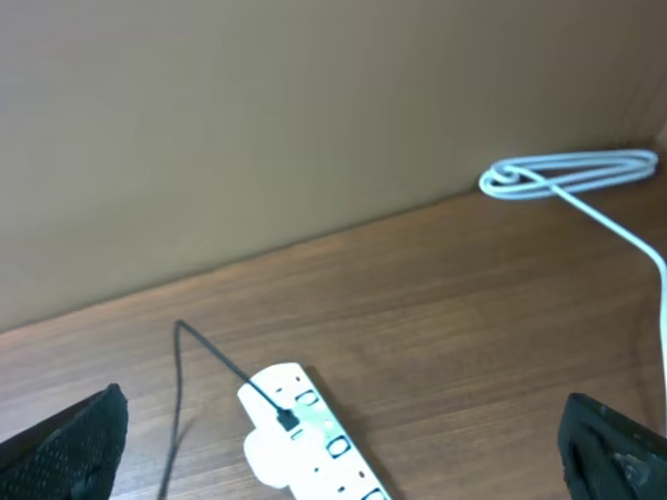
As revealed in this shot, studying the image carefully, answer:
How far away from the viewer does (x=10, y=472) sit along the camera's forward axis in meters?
0.064

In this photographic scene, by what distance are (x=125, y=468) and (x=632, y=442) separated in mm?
488

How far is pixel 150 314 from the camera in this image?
1.781 ft

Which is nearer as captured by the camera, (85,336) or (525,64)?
(525,64)

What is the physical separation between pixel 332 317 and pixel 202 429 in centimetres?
17.5

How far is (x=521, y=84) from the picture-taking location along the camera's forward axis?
45.1cm

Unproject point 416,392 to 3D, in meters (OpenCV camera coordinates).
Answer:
(0.082, 0.140, 0.441)

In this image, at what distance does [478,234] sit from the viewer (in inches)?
20.94

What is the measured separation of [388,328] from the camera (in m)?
0.483

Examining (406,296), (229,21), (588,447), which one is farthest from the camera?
(406,296)

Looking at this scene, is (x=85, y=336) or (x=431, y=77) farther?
(x=85, y=336)

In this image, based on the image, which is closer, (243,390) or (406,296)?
(243,390)

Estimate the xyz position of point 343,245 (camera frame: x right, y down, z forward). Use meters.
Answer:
(0.013, -0.006, 0.554)

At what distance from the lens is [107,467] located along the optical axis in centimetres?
8.9

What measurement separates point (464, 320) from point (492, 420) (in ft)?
0.339

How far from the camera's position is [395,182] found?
52.6 centimetres

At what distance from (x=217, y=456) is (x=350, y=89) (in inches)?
14.58

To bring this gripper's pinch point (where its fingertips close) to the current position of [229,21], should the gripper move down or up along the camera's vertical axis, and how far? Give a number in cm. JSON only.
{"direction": "up", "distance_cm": 20.5}

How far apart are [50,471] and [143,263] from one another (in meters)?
0.490

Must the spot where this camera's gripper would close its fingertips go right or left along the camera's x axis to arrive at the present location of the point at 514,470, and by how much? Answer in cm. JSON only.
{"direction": "right", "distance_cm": 15.7}

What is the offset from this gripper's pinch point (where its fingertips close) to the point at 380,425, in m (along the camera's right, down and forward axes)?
(0.043, 0.133, 0.335)

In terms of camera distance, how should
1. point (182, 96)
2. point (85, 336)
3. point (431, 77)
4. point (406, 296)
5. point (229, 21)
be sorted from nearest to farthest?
1. point (229, 21)
2. point (182, 96)
3. point (431, 77)
4. point (406, 296)
5. point (85, 336)

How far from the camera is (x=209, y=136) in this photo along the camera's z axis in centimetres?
41.3

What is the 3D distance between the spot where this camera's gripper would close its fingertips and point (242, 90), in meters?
0.344

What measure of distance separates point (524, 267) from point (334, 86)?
0.286 meters

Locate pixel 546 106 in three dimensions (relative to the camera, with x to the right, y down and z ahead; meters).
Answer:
(0.233, -0.157, 0.483)

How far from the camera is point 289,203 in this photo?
20.03 inches
